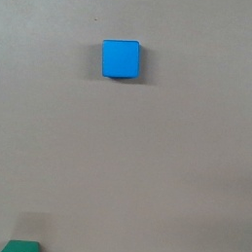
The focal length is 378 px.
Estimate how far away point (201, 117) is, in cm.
58.7
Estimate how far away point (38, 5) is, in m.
0.55
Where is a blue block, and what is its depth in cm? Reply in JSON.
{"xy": [121, 58], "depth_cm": 52.0}
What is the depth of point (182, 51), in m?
0.57
